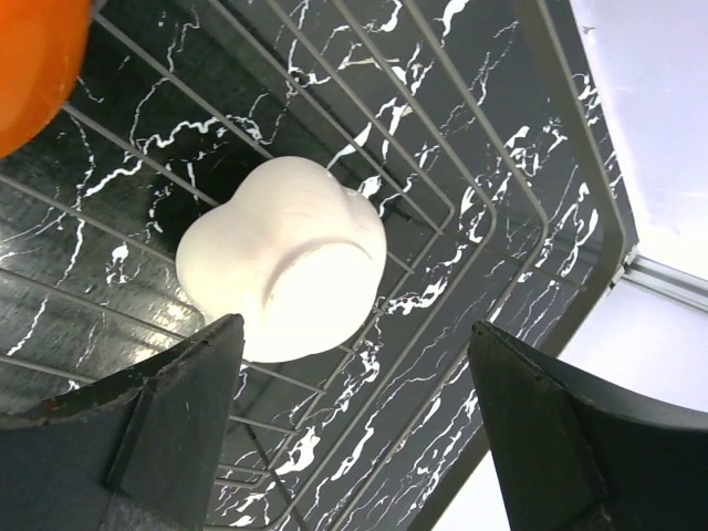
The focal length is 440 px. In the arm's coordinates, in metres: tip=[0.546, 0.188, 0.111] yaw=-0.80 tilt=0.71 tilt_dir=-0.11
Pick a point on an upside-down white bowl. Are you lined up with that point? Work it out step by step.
Upside-down white bowl: pixel (282, 272)
Where the gripper would land if lowered vertically: (315, 295)
Gap right in the picture: about -0.012 m
Gap up in the picture: about 0.012 m
Picture right, in the arm's axes = (cos(yaw), sin(yaw)) = (cos(-0.80), sin(-0.80)) = (0.697, -0.717)
Picture up, in the arm's axes = (-sin(yaw), cos(yaw)) = (0.717, 0.697)
Move = gap right * picture right + gap up * picture up = -0.012 * (0.697, -0.717) + 0.012 * (0.717, 0.697) = (0.000, 0.017) m
Goal = tip + move = (0.546, 0.188) + (0.000, 0.017) = (0.546, 0.205) m
Distance to move = sqrt(0.000^2 + 0.017^2) = 0.017 m
Lined up (within 0.02 m)? 0.017 < 0.02, so yes
